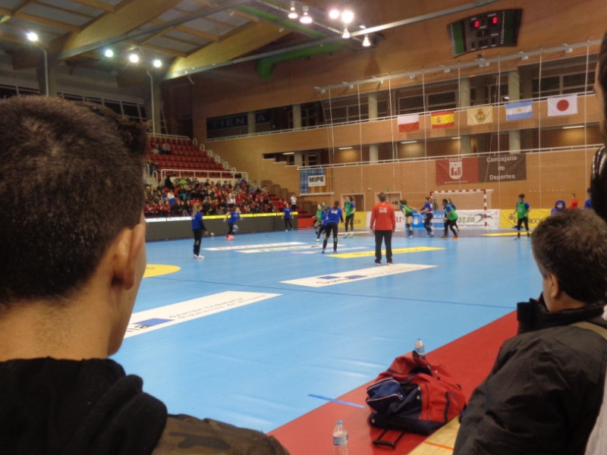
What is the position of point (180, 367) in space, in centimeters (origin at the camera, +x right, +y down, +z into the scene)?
(-125, 143, 514)

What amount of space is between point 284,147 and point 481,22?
14.7 meters

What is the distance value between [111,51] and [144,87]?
37.4ft

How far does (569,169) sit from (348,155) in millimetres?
13168

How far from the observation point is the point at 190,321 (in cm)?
715

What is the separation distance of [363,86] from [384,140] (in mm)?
3794

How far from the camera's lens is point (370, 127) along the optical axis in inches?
1205

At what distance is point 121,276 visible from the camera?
940 mm

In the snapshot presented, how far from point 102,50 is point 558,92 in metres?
23.9

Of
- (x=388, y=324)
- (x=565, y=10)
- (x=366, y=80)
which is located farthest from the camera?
(x=366, y=80)

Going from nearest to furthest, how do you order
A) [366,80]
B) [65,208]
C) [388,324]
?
[65,208] → [388,324] → [366,80]

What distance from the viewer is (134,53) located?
89.2ft

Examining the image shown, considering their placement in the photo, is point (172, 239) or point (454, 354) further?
point (172, 239)

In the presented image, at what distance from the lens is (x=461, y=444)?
2.17 metres

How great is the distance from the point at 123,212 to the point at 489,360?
4811mm

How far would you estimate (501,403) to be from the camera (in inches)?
74.6

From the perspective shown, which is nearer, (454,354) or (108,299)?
(108,299)

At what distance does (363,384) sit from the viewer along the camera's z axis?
14.8ft

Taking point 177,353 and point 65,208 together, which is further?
point 177,353

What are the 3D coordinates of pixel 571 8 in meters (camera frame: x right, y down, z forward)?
(13.09, -10.68, 24.37)

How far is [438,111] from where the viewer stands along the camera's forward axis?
27853 millimetres

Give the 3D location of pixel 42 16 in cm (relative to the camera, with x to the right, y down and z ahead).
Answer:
(-1245, -1009, 2420)

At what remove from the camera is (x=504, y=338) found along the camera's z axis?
18.5 ft
